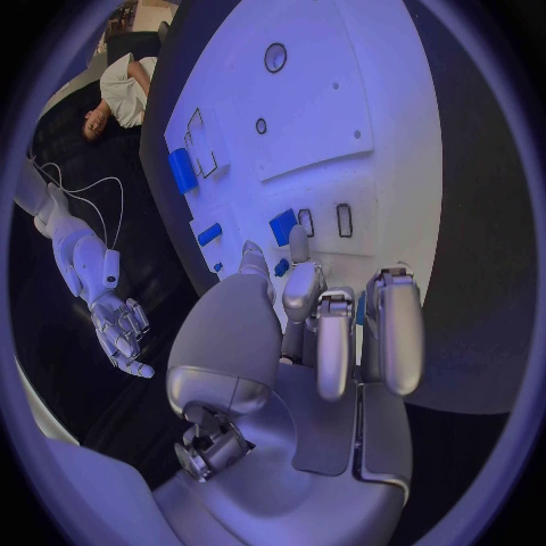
pixel <396, 214> range from camera	9.5 cm
pixel <364, 146> camera range	8.3 cm
closer one (pixel <347, 160>, pixel <201, 221>)	pixel <347, 160>
pixel <316, 104> z distance from camera	8.5 cm
pixel <324, 151> observed depth	10.0 cm
pixel <406, 253> depth (from camera)	10.1 cm
